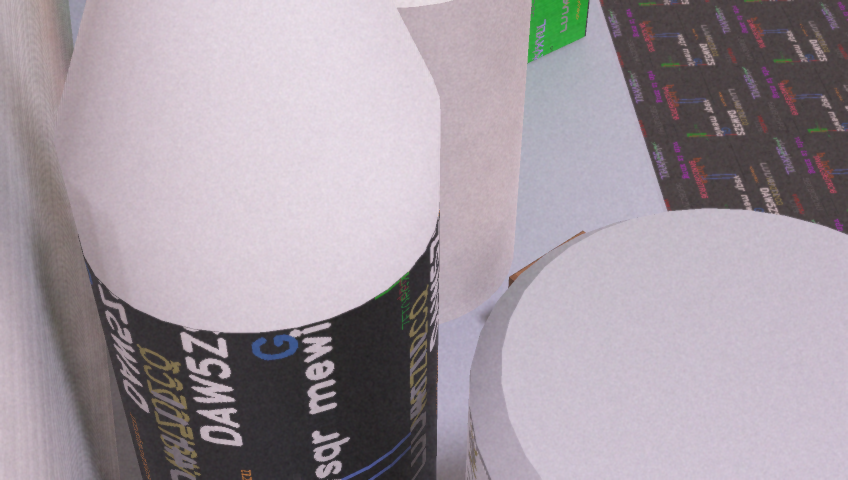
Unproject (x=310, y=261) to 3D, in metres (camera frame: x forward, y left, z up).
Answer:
(0.158, 0.015, -0.003)

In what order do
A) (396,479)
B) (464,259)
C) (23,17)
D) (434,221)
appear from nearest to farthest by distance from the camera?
(434,221) → (396,479) → (23,17) → (464,259)

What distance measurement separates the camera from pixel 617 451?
0.144 m

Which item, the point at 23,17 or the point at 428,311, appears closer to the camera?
the point at 428,311

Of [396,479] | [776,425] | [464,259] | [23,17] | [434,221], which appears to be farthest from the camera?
[464,259]

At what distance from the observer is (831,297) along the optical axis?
0.537ft

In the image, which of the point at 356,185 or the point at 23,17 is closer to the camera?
the point at 356,185

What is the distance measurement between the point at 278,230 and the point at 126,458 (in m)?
0.146

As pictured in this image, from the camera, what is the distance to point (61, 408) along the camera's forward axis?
192 millimetres

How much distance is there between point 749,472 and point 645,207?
20.7 centimetres

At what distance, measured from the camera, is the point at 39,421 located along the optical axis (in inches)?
6.50

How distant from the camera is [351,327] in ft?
0.558

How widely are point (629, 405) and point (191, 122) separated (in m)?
0.065

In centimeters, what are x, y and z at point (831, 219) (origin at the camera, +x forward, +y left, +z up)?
(172.1, -58.7, 3.0)

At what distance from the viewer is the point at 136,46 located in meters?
0.147

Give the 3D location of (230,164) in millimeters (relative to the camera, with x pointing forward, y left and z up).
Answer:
(149, 24, 9)

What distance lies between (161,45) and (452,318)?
0.578ft

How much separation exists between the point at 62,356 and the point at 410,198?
7.8cm

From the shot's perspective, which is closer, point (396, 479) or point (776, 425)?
point (776, 425)

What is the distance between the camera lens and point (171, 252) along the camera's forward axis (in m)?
0.156

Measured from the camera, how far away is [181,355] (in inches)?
6.69

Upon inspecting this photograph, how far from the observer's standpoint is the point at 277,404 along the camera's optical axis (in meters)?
0.175

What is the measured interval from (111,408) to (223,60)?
163 millimetres
